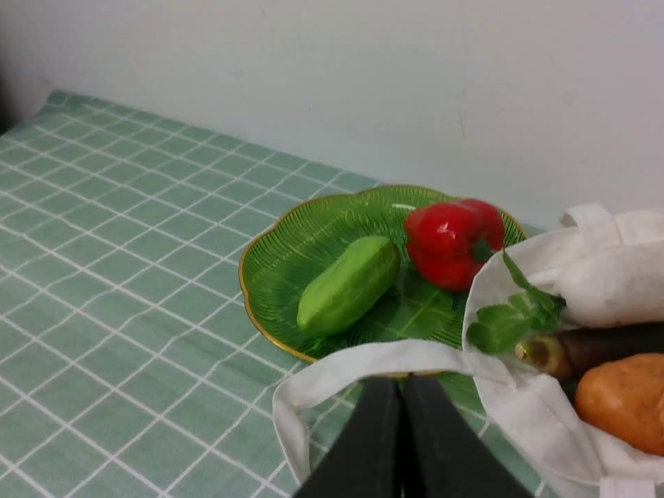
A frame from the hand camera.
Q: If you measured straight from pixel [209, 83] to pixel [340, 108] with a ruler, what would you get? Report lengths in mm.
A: About 191 mm
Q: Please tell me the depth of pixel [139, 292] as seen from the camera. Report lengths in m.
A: About 0.549 m
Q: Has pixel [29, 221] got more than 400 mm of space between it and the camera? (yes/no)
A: Yes
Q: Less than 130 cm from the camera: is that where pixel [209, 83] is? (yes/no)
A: Yes
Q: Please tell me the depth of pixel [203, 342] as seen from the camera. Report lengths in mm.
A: About 496 mm
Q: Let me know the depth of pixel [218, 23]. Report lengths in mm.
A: About 729 mm
